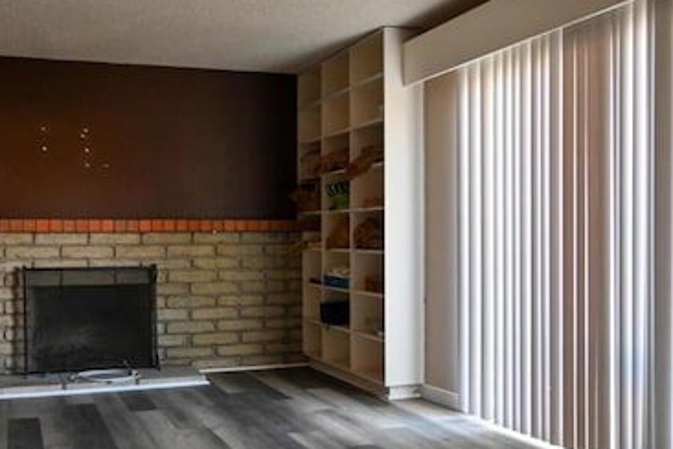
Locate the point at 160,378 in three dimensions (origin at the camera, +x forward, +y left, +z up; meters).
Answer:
(5.51, 1.26, -1.10)

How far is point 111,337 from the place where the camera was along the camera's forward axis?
5.80 m

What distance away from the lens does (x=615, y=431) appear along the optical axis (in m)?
3.53

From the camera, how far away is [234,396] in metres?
5.18

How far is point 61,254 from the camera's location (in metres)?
5.75

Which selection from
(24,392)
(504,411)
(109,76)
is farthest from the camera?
(109,76)

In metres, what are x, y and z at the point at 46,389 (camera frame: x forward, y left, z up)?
(5.17, 1.97, -1.12)

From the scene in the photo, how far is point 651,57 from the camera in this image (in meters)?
3.38

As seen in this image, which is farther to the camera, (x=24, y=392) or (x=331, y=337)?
(x=331, y=337)

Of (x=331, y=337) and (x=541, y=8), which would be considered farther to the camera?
(x=331, y=337)

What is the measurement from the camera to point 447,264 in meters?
4.90

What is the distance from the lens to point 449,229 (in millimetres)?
4877

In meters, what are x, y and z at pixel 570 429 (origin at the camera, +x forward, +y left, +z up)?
(3.79, -1.10, -0.97)

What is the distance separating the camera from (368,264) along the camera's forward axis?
18.4 feet

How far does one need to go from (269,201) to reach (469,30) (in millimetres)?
2572

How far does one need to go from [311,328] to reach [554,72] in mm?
3187

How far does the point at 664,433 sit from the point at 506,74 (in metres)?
1.98

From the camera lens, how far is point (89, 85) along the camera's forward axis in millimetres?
5950

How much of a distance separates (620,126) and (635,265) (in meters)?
0.60

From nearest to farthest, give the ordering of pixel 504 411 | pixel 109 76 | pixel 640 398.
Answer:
pixel 640 398, pixel 504 411, pixel 109 76

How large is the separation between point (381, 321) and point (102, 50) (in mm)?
2774

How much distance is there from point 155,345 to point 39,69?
226 centimetres

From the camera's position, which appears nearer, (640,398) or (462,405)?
(640,398)
